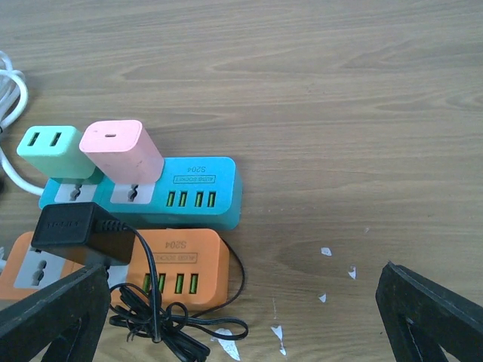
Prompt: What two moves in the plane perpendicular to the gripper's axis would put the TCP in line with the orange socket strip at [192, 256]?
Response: Go 3.3 centimeters left and 5.6 centimeters down.

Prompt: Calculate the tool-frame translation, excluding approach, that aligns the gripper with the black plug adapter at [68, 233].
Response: The gripper should go 9.6 centimeters left and 2.4 centimeters down.

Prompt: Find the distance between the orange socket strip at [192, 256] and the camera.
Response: Approximately 19.2 centimeters.

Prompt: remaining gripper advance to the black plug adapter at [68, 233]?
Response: About 6.0 centimeters along the axis.

